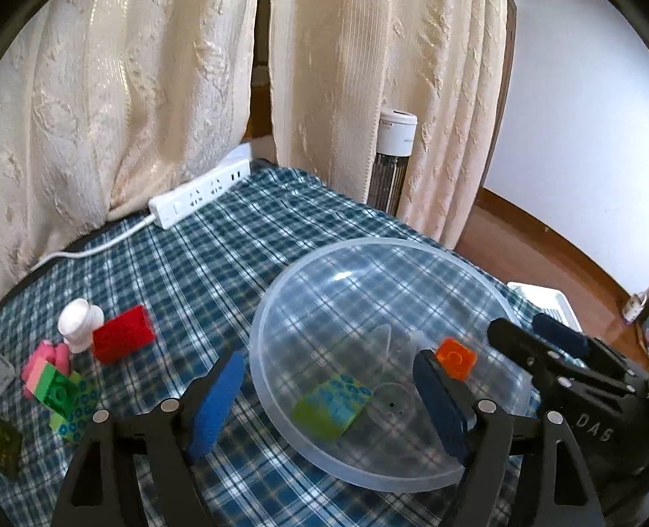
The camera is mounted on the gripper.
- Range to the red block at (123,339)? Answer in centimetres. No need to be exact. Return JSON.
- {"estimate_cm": 17}
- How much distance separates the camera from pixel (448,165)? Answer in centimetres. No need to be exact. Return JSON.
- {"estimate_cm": 100}
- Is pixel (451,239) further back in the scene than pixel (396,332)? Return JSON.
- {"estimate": true}
